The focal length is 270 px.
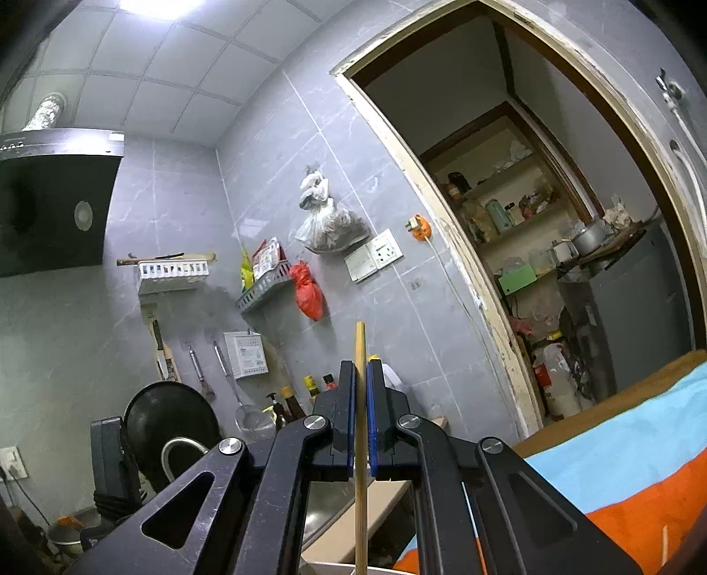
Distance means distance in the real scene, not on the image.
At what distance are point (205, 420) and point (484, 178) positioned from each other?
2.188 metres

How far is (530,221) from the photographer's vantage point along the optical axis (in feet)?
5.170

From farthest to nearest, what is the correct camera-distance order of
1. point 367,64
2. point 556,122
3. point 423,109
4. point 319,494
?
point 423,109 > point 556,122 > point 367,64 > point 319,494

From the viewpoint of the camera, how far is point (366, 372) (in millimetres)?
110

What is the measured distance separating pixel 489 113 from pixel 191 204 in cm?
203.9

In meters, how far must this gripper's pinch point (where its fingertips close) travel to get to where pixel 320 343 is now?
0.807

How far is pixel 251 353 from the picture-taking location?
34.00 inches

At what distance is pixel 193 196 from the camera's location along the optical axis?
1.013 m

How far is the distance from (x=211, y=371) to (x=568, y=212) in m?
2.267

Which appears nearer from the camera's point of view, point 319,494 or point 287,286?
point 319,494

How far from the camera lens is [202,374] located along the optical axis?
0.752m

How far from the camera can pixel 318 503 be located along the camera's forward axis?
0.627 m

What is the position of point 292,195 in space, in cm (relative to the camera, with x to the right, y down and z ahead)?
(-23.0, -37.5, 92.6)

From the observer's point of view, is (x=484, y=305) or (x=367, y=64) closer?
(x=484, y=305)

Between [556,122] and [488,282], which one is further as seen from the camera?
[556,122]

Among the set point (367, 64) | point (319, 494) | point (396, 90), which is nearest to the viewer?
point (319, 494)

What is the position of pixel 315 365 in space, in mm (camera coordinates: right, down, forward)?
(-141, 239, 942)

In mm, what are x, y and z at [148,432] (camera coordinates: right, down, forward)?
(-548, 355, 497)

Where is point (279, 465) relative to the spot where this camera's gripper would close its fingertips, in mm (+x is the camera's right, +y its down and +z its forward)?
(-21, 7, -69)

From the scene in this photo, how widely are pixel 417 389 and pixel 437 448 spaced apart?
0.731m

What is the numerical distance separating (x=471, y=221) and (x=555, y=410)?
1.397 m

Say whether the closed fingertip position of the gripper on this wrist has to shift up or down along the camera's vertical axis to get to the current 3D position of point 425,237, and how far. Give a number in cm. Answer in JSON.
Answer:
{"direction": "up", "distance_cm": 19.5}

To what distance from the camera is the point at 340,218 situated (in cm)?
72.5

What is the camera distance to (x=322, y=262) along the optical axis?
2.880ft

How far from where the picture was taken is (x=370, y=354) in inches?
32.07

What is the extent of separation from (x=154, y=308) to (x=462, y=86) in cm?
234.7

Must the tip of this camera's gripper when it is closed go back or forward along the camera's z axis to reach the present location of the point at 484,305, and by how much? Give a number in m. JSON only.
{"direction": "forward", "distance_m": 0.504}
